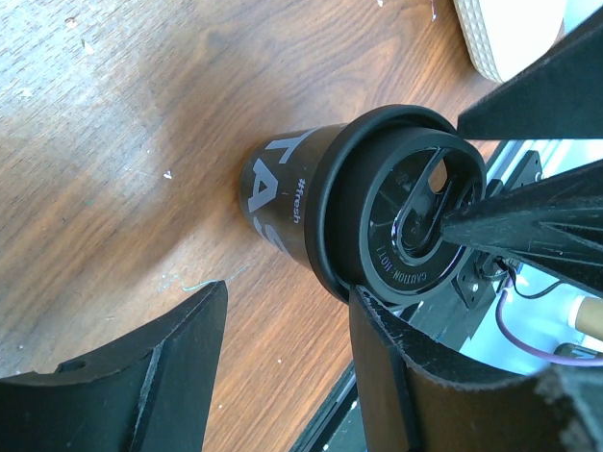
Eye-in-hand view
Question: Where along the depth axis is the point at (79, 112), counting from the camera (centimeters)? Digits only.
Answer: 16.4

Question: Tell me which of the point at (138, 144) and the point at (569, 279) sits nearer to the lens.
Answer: point at (569, 279)

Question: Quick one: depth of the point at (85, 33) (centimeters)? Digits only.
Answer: 15.9

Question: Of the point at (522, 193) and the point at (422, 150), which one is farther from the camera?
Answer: point at (422, 150)

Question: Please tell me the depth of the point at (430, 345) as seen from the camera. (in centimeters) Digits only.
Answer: 8.6

